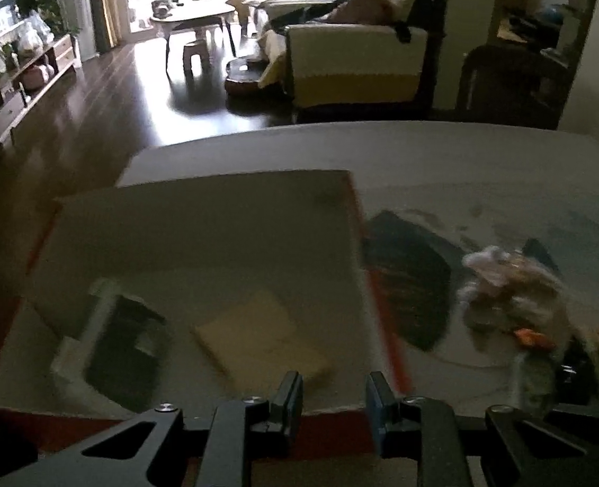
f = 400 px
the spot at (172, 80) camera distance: 290 centimetres.
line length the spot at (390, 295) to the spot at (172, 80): 307 centimetres.
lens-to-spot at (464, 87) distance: 108 centimetres.
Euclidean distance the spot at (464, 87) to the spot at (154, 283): 108 centimetres.
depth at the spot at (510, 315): 35 centimetres.
